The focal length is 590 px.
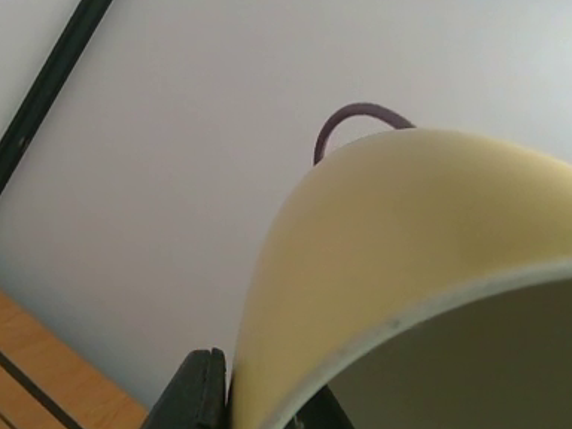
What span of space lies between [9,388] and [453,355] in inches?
26.01

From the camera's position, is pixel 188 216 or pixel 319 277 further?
pixel 188 216

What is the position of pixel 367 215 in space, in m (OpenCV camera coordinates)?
(0.011, 0.000, 0.084)

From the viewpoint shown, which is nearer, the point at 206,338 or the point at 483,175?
the point at 483,175

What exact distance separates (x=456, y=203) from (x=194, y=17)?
31.79 inches

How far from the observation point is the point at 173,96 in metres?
0.827

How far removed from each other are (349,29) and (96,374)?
1.902 ft

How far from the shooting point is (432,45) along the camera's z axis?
0.753 m

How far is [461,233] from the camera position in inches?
2.70

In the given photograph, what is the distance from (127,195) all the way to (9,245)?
0.216 m

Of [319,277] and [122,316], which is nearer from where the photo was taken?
[319,277]

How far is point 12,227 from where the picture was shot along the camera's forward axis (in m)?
0.883

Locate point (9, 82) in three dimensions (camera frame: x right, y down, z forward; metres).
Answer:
(-0.398, -0.189, 0.797)

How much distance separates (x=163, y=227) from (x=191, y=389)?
0.775 meters

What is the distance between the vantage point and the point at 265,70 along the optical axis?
799 mm

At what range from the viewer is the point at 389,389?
12.7 centimetres

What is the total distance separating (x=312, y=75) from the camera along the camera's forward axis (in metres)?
0.786

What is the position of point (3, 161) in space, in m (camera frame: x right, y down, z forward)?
(-0.435, -0.081, 0.861)

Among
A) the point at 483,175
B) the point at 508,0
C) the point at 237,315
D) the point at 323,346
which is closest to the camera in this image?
the point at 323,346

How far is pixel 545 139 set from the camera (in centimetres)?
73.2

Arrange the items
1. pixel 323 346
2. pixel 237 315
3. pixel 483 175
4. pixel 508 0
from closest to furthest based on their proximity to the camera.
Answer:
1. pixel 323 346
2. pixel 483 175
3. pixel 508 0
4. pixel 237 315

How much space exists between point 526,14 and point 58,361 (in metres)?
0.747

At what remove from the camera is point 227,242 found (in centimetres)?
81.8
